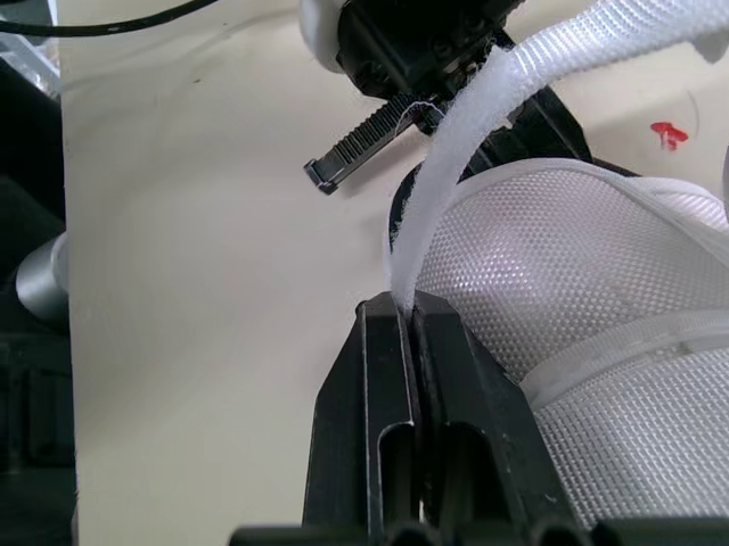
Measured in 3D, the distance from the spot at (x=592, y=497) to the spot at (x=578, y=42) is 7 cm.
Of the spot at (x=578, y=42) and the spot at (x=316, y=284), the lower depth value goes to the spot at (x=578, y=42).
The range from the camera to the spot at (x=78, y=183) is 21 cm.
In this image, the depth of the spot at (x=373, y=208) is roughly 17 cm.
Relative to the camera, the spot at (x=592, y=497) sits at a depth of 7 cm.
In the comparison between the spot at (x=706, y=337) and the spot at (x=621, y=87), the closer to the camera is the spot at (x=706, y=337).
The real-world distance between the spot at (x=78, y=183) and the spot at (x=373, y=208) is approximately 14 cm.
